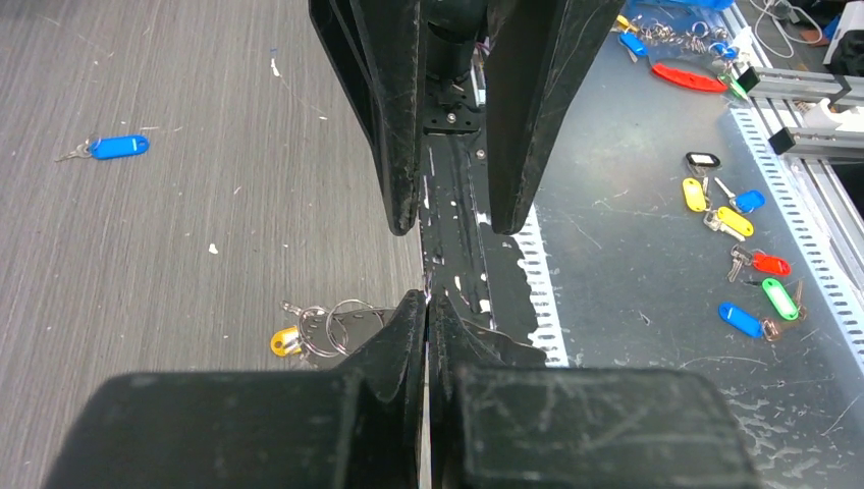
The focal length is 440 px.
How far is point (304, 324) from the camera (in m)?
0.381
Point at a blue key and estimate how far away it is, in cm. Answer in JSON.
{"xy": [121, 147], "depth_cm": 41.9}
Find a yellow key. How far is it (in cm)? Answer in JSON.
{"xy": [730, 218], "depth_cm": 52.2}
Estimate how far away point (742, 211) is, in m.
0.534
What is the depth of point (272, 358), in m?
0.364
